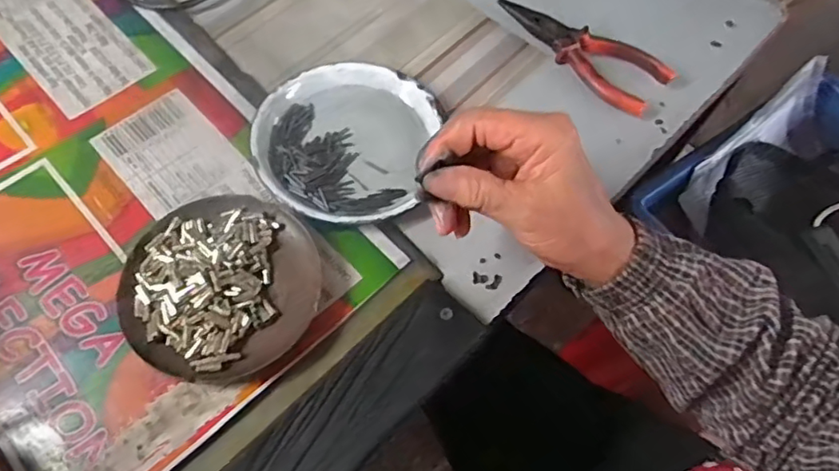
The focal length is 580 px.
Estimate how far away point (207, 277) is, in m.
0.336
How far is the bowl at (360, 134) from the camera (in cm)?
40.6
